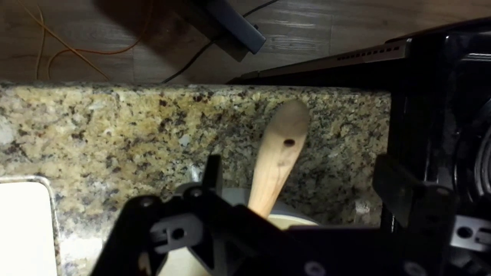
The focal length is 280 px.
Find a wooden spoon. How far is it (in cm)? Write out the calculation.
Pixel: (285, 132)
Edge pixels: (259, 148), (293, 164)
Apparent size = sqrt((293 - 259)^2 + (164 - 148)^2) = 38 px
Actual size ≈ 2.1 cm
Depth = focal length * actual size / apparent size = 280 * 2.1 / 38 = 15.5 cm
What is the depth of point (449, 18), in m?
1.413
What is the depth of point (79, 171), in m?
0.281
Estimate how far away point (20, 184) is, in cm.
26.9
